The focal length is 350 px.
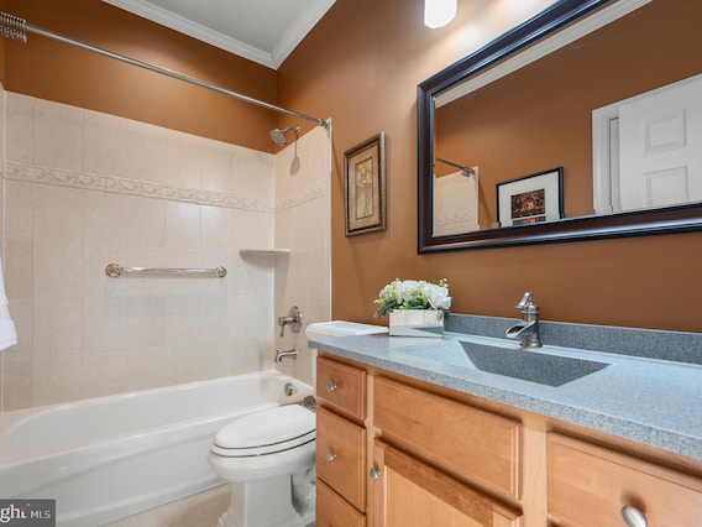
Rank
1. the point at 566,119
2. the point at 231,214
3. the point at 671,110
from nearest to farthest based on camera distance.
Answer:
the point at 671,110
the point at 566,119
the point at 231,214

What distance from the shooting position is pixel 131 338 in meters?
2.20

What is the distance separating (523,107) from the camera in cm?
117

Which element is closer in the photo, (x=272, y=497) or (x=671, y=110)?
(x=671, y=110)

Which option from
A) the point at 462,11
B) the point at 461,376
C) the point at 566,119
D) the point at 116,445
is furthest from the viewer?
the point at 116,445

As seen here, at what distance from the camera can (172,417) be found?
7.29ft

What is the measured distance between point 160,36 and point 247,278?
5.56ft

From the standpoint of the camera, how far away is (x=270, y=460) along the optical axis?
1.38 meters

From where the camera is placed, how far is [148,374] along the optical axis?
7.34ft

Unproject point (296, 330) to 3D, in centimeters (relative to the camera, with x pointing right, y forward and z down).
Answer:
(-36, 237, 45)

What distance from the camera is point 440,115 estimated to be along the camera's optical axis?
1.43 meters

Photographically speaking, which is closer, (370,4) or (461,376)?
(461,376)

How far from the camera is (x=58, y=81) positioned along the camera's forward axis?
80.7 inches

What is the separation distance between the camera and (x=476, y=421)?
672mm

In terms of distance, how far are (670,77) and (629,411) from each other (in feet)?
2.83

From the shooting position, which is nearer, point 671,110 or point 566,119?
point 671,110

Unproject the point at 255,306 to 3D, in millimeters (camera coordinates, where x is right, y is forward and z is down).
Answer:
(-709, 2642, 318)

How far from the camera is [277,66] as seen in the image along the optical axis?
2759 mm

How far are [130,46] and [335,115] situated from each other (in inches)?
54.5

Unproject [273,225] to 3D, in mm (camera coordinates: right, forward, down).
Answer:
(-596, 2752, -295)

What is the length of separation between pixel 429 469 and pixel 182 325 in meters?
2.05

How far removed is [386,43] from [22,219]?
2.11 meters

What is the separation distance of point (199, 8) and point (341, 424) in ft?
8.51
